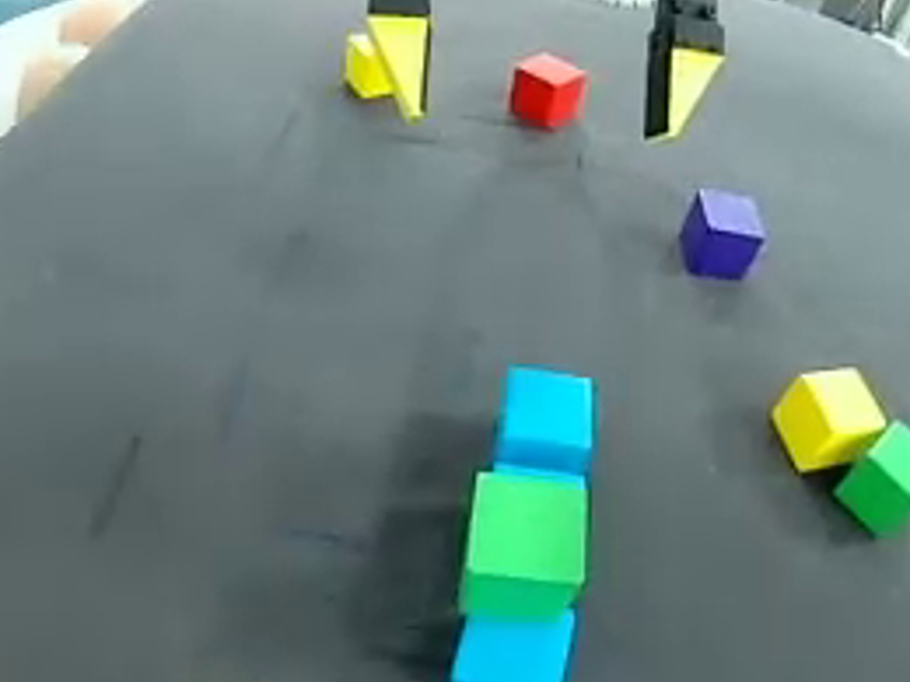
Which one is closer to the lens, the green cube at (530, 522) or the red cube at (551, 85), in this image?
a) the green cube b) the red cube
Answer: a
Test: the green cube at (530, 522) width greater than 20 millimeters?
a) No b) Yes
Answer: b
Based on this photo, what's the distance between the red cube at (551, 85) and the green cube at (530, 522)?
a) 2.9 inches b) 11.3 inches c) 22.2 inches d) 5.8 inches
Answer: b
